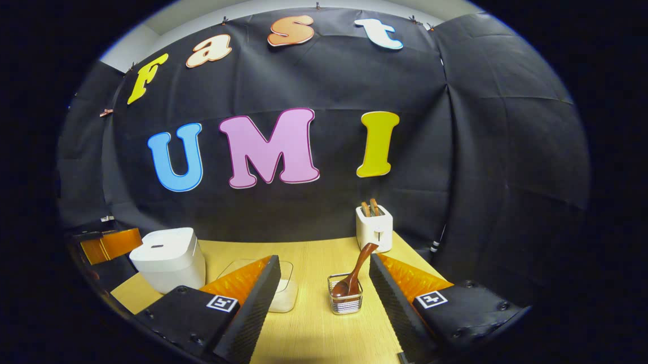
For this image, is the spot at pixel (x=199, y=89) less than 100 cm away from the camera? Reply YES or NO. -> YES
What's the distance to the spot at pixel (x=302, y=114) from the camera position in cm? Reply in plain English. -> From where the picture was taken, the spot at pixel (x=302, y=114) is about 63.3 cm away.
Estimate the distance from the camera to the spot at pixel (x=296, y=246). In cm, please. Reply in plain English. -> From where the picture was taken, the spot at pixel (x=296, y=246) is about 79.1 cm away.
Estimate depth: the spot at pixel (x=348, y=125). In cm, please. Reply in plain English. -> The camera sees the spot at pixel (x=348, y=125) at a depth of 67.5 cm.
